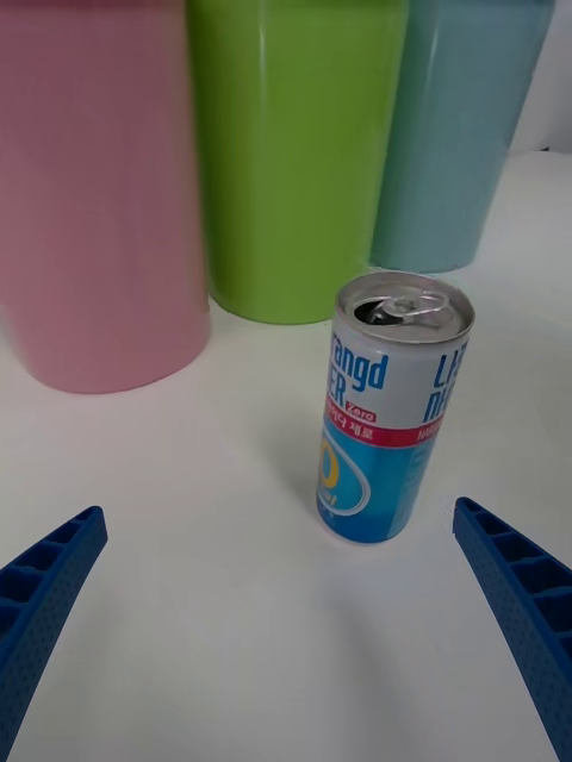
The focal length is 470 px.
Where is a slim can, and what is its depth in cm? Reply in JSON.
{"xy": [389, 405], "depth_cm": 18.0}
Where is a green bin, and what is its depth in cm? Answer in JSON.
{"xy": [292, 150], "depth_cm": 30.9}
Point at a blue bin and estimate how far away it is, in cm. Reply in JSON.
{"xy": [458, 124], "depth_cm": 38.2}
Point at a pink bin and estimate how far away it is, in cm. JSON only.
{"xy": [95, 191], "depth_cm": 24.5}
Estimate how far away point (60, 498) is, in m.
0.264
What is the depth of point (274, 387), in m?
0.340
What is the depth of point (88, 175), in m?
0.239
